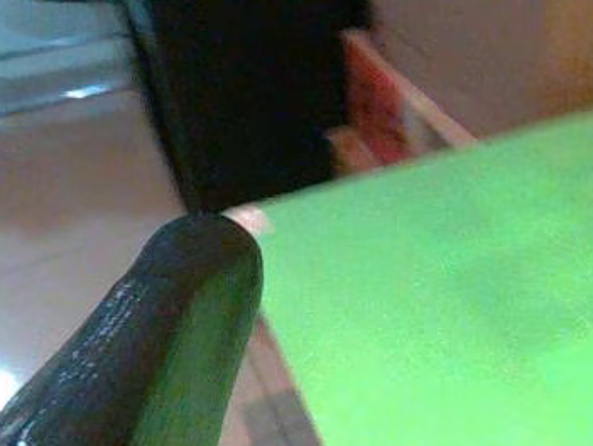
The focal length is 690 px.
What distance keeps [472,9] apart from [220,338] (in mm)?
579

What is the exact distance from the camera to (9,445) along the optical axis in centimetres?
6.4

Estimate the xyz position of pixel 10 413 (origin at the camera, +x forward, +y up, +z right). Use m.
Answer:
(0.068, -0.017, -0.026)

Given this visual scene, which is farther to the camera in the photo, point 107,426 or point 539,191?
point 539,191

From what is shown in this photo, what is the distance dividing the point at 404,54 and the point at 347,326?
481 millimetres

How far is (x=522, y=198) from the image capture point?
437 millimetres

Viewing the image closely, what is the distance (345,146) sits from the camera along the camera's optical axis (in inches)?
36.76

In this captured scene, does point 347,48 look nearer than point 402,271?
No

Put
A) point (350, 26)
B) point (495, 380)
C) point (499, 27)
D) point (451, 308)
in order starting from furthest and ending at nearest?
point (350, 26), point (499, 27), point (451, 308), point (495, 380)

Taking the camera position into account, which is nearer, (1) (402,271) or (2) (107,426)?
(2) (107,426)

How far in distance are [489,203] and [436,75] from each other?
1.032ft

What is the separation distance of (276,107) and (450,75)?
286 mm

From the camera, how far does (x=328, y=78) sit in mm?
911

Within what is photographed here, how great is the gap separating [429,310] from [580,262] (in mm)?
96

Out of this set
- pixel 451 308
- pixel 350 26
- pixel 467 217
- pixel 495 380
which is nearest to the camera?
pixel 495 380

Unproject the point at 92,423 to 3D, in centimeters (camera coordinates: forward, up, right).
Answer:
(6.4, -1.8, -1.8)

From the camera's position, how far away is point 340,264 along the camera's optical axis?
409 mm

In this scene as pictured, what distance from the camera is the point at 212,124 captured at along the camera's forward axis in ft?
2.929

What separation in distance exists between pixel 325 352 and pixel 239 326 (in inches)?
10.53

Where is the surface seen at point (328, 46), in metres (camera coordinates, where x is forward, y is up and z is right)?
(0.885, 0.229, 0.043)

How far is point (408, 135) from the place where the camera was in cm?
78.3

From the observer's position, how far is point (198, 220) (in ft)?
0.324

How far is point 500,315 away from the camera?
0.360 meters
